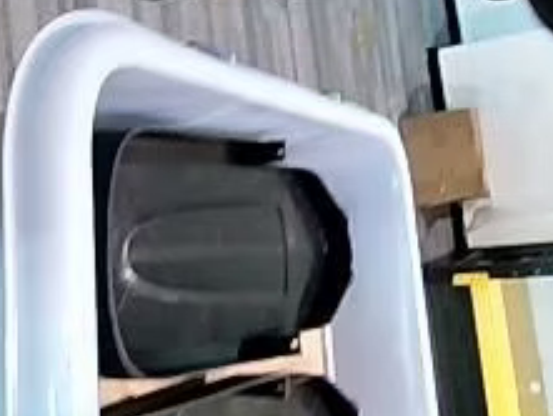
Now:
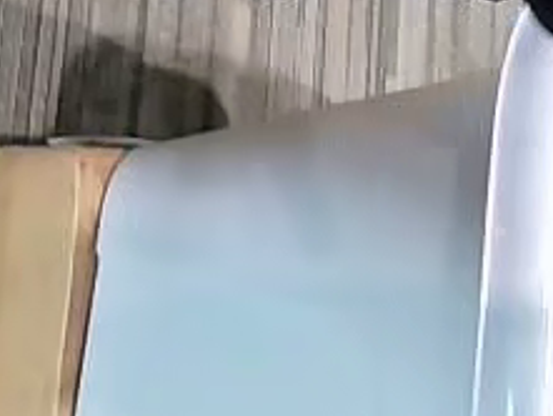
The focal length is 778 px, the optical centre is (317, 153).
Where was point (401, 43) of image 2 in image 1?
hidden
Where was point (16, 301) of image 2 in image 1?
out of view
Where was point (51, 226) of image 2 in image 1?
out of view
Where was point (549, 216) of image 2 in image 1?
[65, 239]
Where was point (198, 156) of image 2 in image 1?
out of view
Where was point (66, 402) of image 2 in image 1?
out of view
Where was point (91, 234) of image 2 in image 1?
out of view
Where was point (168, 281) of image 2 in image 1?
out of view
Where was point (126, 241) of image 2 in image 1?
out of view
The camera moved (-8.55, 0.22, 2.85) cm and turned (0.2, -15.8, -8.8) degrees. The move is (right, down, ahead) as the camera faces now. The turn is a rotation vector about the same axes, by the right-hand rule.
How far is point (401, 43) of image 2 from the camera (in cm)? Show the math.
Match in image 1: hidden, so can't triangulate
Depth by eye: about 98.8 cm
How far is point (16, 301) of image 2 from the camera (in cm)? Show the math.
Match in image 1: out of view, so can't triangulate
Depth by eye: about 45.2 cm
